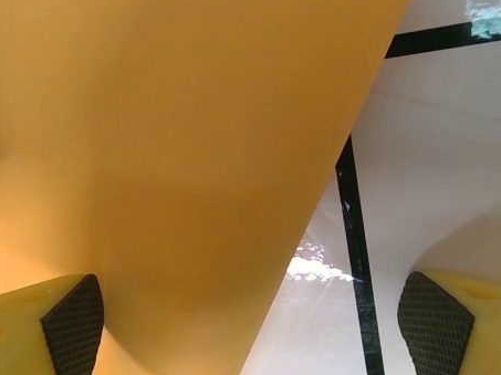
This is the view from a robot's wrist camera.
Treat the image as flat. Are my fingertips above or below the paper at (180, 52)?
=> In the image, the fingertips are below the paper at (180, 52).
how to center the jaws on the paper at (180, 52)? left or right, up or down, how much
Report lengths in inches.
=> Adjust 0.6 inches left and 1.9 inches up.
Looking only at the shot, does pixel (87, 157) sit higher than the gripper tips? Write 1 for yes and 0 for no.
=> 1.
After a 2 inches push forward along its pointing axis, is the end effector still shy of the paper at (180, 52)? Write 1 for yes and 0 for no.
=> 0
